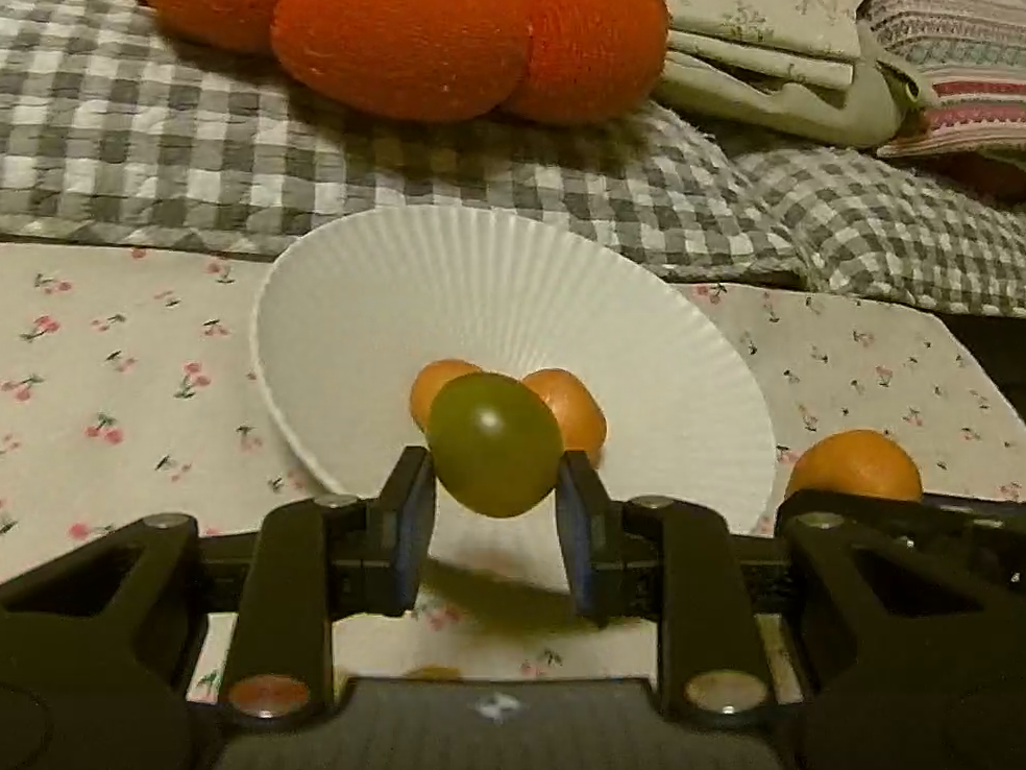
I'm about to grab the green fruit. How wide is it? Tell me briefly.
roughly 3.0 centimeters

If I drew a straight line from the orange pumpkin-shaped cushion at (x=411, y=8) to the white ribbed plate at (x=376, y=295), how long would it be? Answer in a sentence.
It comes to 13.8 centimeters.

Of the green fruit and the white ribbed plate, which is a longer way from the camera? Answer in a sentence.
I think the white ribbed plate.

